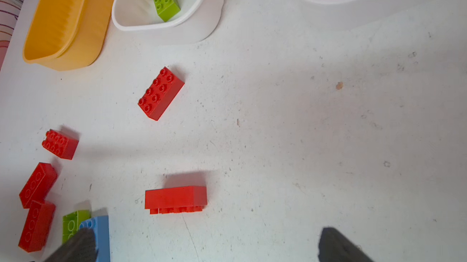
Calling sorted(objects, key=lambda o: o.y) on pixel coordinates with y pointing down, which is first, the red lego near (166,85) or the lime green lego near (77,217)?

The red lego

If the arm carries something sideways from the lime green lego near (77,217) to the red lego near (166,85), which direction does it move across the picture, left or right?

Right

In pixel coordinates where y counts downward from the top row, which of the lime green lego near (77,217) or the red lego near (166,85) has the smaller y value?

The red lego

